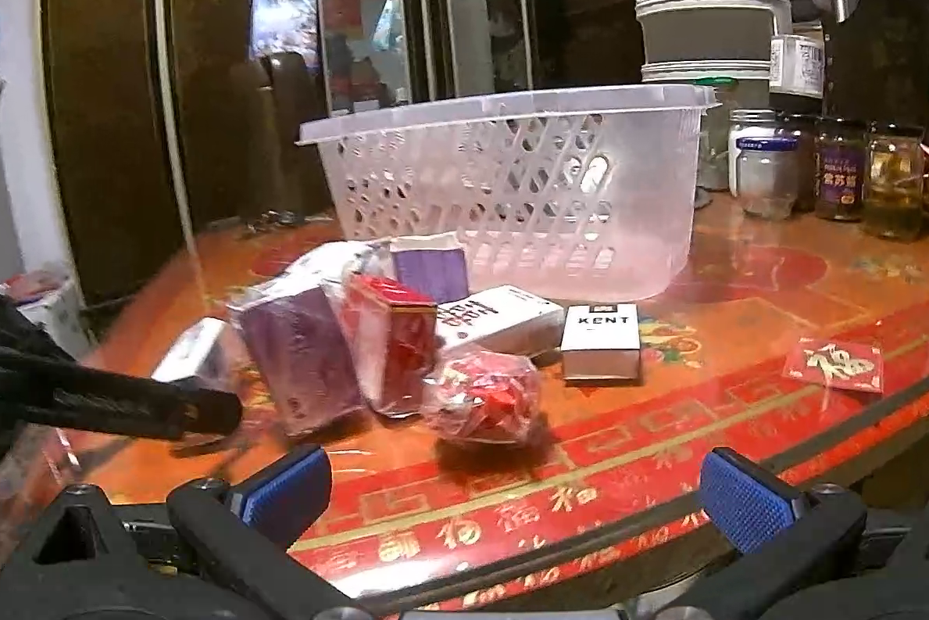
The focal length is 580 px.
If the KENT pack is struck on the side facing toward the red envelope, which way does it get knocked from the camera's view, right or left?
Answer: Left
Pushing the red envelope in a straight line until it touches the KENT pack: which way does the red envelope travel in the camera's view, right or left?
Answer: Left
